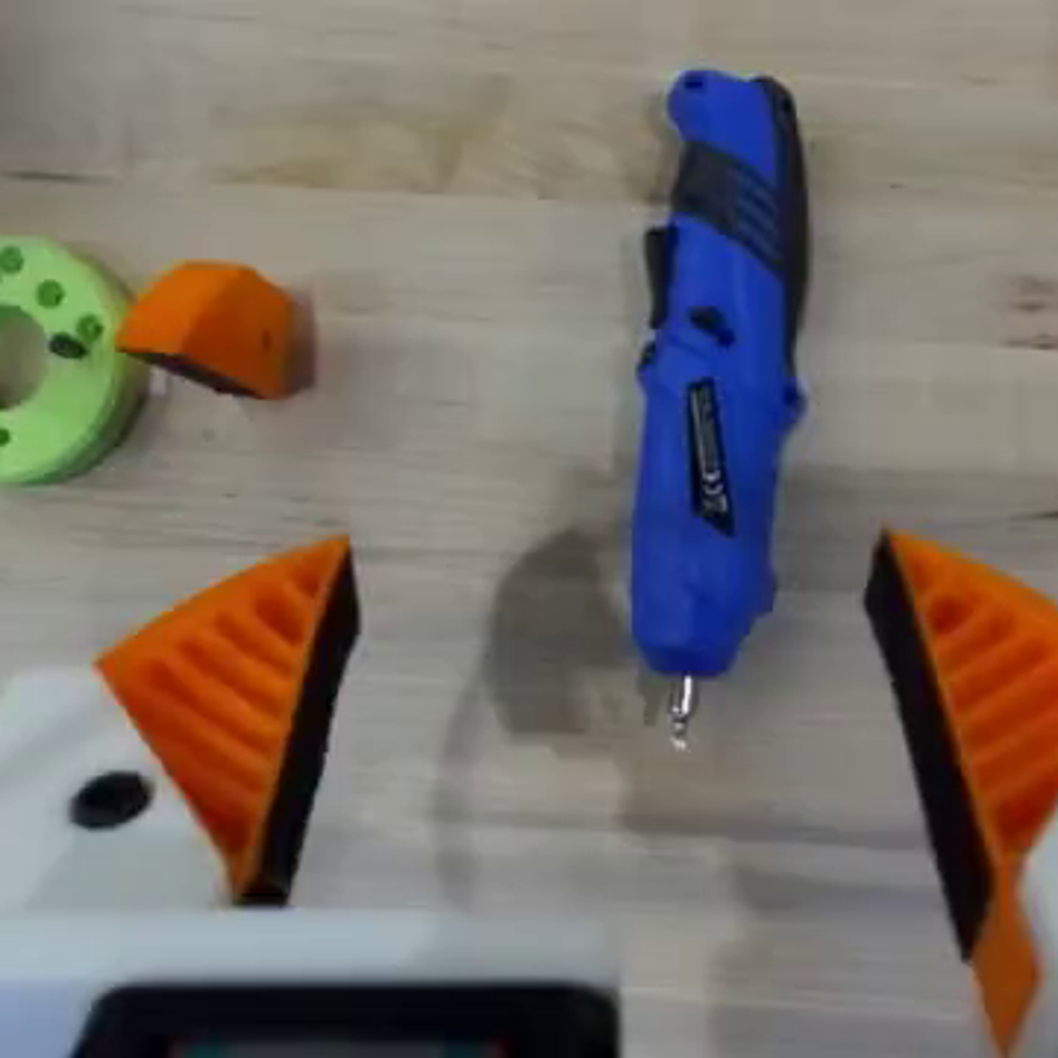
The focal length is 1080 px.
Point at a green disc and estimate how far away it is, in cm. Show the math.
Pixel: (4, 357)
Opposite edges: (13, 236), (13, 483)
Apparent size = 483 - 236 = 247 px
Real size ≈ 8.8 cm
Distance from the camera = focal length * real size / apparent size = 1080 * 8.8 / 247 = 38.5 cm
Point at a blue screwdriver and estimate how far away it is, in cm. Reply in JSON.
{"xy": [706, 412], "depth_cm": 34.7}
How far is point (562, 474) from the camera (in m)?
0.390
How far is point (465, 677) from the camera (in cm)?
38.7
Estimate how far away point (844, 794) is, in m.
0.381
